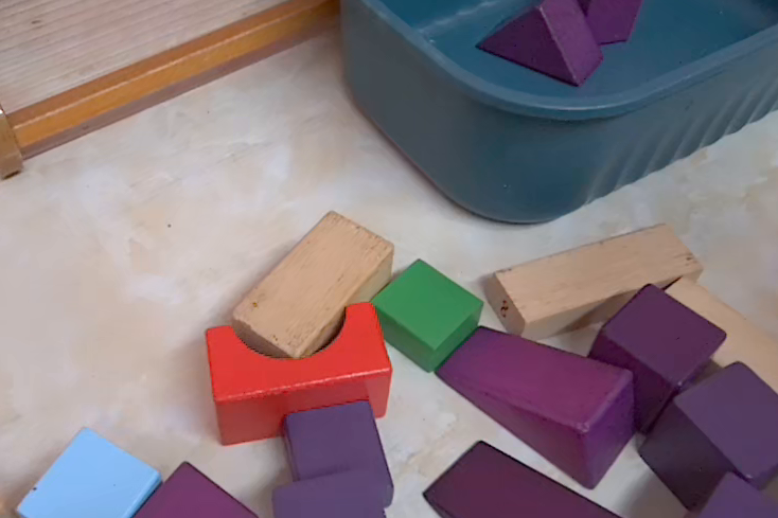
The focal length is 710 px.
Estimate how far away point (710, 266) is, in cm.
28.4
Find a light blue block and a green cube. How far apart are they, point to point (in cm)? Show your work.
Light blue block: pixel (100, 479), depth: about 20.5 cm
Green cube: pixel (424, 306), depth: about 25.7 cm
Offset in the image plane: about 11.4 cm
Depth offset = 25.7 - 20.5 = 5.2 cm
Total distance = sqrt(offset in the image plane^2 + depth offset^2) = sqrt(11.4^2 + 5.2^2) = 12.5 cm
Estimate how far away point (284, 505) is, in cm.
20.0
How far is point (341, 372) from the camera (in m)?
0.23
